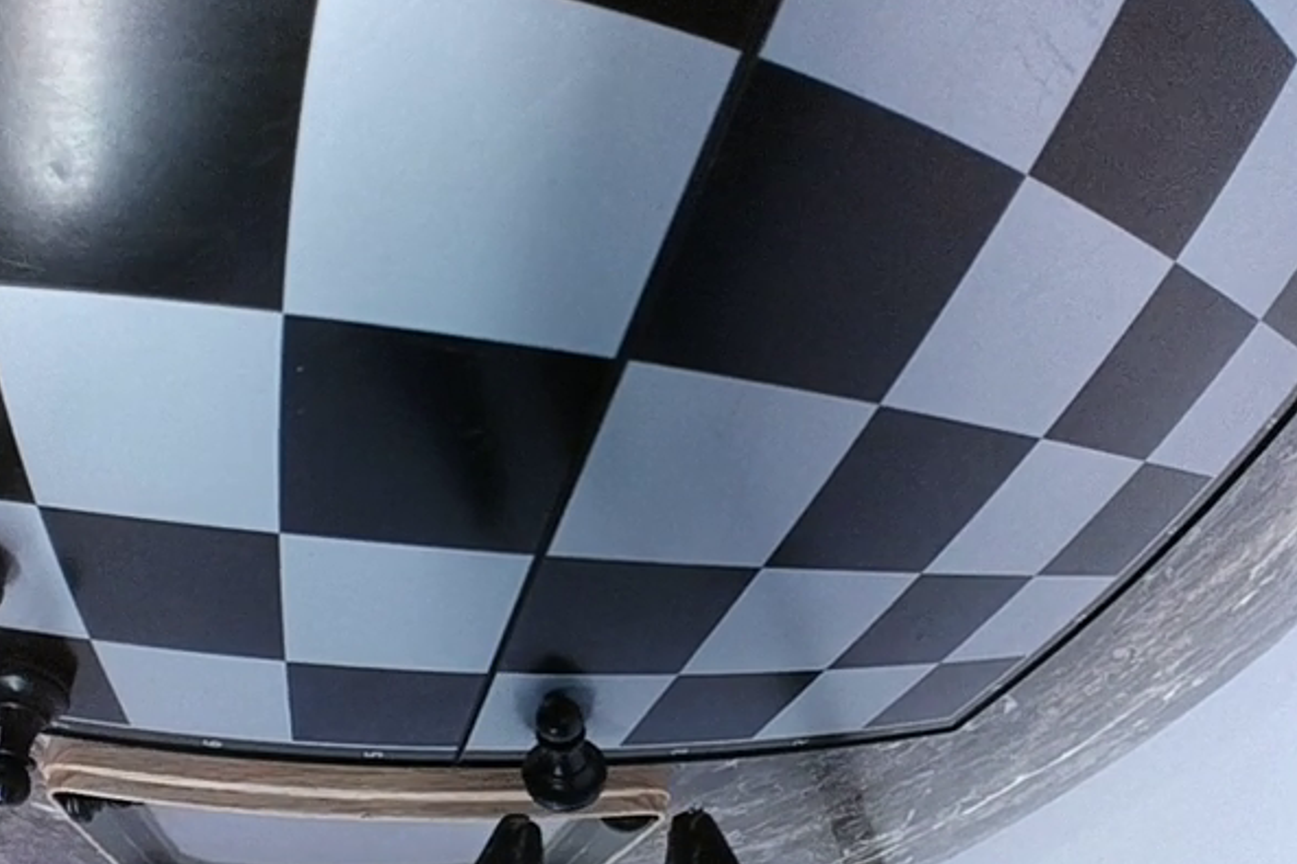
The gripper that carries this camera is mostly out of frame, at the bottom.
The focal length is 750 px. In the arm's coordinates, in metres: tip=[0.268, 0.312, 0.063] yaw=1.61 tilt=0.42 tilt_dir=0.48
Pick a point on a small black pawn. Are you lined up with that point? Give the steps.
Small black pawn: at (563, 771)
Going straight down, the gripper lands at: (568, 657)
Error right in the image ≈ -0.004 m
Error up in the image ≈ -0.029 m
Image right, in the arm's axes = (cos(yaw), sin(yaw)) = (cos(1.61), sin(1.61)) = (-0.039, 0.999)
Image up, in the arm's axes = (-sin(yaw), cos(yaw)) = (-0.999, -0.039)
Move = error right · image right + error up · image up = -0.004 · (-0.039, 0.999) + (-0.029) · (-0.999, -0.039) = (0.029, -0.003) m
New position = tip + move = (0.268, 0.312) + (0.029, -0.003) = (0.297, 0.309) m
Length of the move = √(0.029² + (-0.003)²) = 0.029 m
Lined up (within 0.02 m)? 0.029 ≥ 0.02, so no
